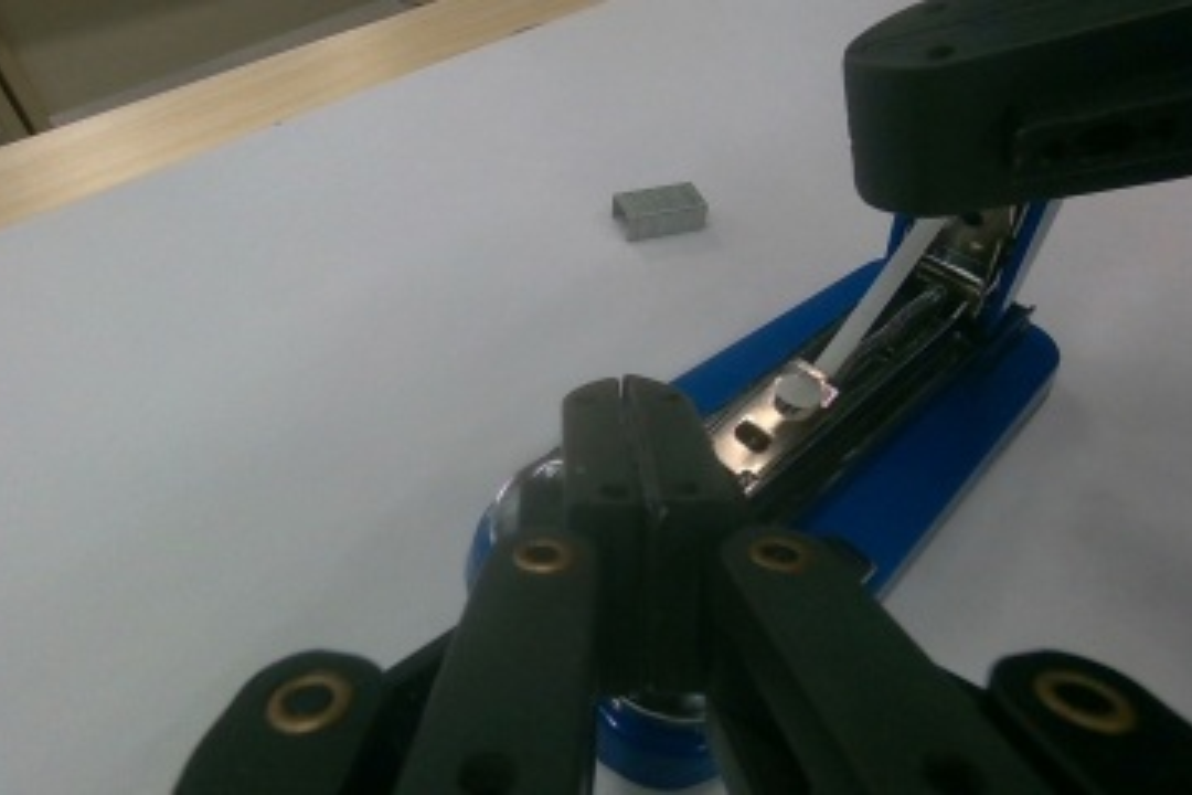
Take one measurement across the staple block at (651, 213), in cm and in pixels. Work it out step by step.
Real span ≈ 2.6 cm
Edge pixels: (617, 219), (706, 204)
Span in the image = √((706 − 617)² + (219 − 204)²) = 90 px
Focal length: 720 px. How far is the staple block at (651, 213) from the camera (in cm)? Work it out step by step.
Distance = focal length × real span ÷ span in the image = 720 × 2.6 ÷ 90 = 20.8 cm
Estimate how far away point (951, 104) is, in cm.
8.6
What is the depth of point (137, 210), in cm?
21.0
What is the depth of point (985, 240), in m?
0.143
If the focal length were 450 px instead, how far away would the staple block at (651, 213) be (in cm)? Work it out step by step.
Distance = focal length × real span ÷ span in the image = 450 × 2.6 ÷ 90 = 13.0 cm
